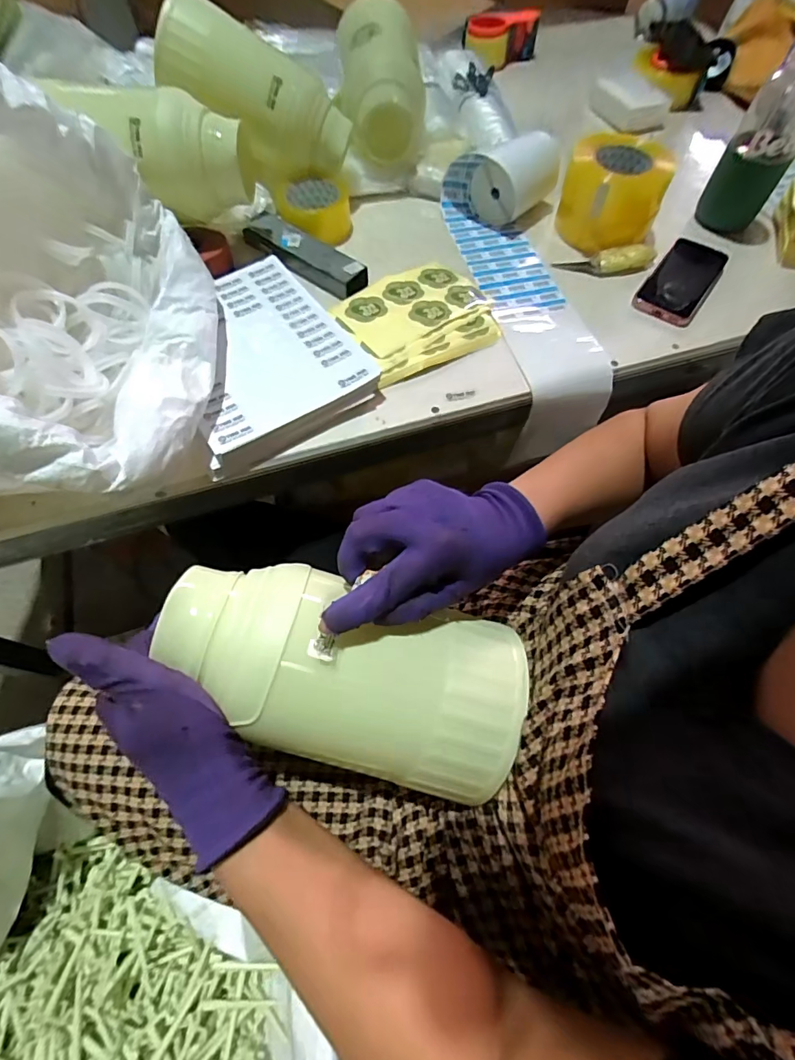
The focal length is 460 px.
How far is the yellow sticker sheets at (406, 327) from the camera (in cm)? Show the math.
Opposite edges: (359, 344), (483, 294)
Physical size ~ 17.7 cm
Apparent size = sqrt((483 - 359)**2 + (344 - 294)**2) = 134 px
Depth = focal length * physical size / apparent size = 460 * 17.7 / 134 = 60.8 cm
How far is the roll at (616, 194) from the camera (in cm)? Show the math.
Opposite edges: (630, 134), (589, 257)
Physical size ~ 18.7 cm
Apparent size = sqrt((630 - 589)**2 + (257 - 134)**2) = 130 px
Depth = focal length * physical size / apparent size = 460 * 18.7 / 130 = 66.2 cm
